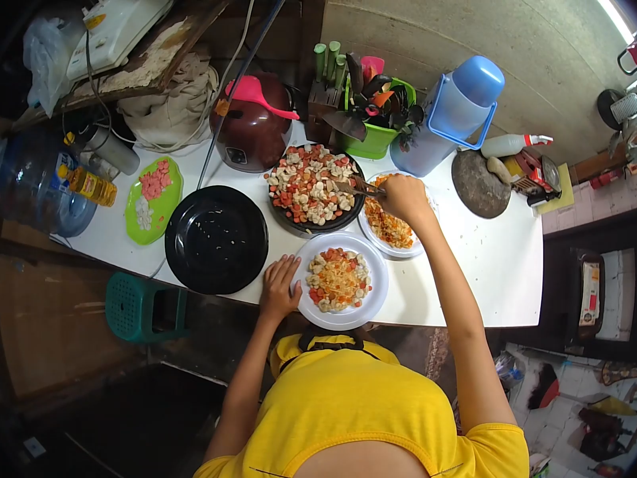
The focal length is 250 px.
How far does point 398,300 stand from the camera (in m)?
0.56

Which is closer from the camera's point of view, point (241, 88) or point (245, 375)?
point (245, 375)

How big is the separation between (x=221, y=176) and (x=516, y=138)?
81.4 cm

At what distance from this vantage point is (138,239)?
527 mm

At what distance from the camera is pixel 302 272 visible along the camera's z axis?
547mm

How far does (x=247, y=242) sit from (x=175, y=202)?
0.849 ft

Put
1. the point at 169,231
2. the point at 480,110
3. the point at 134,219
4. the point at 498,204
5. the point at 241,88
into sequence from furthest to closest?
the point at 498,204, the point at 134,219, the point at 169,231, the point at 241,88, the point at 480,110

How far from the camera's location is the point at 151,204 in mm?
548

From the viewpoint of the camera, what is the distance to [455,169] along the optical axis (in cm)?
63.1

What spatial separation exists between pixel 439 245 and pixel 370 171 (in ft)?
1.10

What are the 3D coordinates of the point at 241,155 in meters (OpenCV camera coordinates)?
(-0.167, -0.182, 0.490)

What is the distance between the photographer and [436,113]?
0.38 m

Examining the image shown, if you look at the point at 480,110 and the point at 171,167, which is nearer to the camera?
the point at 480,110

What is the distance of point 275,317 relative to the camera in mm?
485

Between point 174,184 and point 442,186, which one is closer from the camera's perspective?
point 174,184

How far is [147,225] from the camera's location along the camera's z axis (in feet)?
1.74

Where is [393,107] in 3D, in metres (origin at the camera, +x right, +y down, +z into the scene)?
(0.155, -0.279, 0.446)

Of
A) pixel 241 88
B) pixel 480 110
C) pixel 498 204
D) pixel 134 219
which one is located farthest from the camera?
pixel 498 204

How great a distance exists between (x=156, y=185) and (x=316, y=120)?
1.480 ft

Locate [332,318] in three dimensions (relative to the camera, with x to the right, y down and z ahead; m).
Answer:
(0.030, 0.177, 0.525)

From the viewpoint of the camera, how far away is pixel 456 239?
0.60 meters

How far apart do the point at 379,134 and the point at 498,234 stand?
1.601 feet

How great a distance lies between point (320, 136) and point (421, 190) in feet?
1.09
